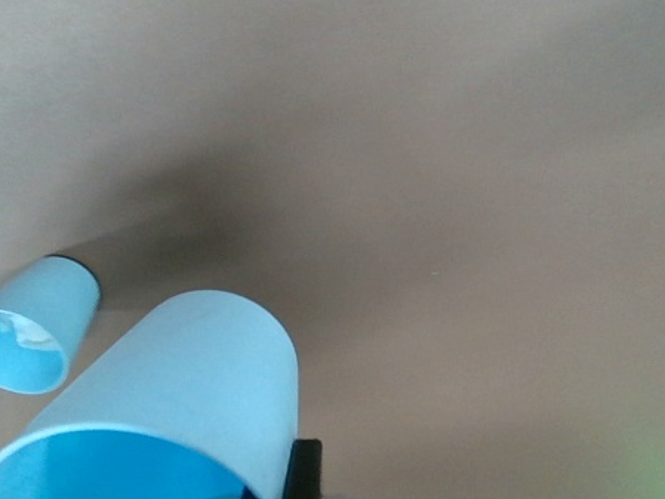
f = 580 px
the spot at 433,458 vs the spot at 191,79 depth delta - 17.6 cm.
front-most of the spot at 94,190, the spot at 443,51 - The spot at 443,51.
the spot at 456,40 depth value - 33.6 cm.
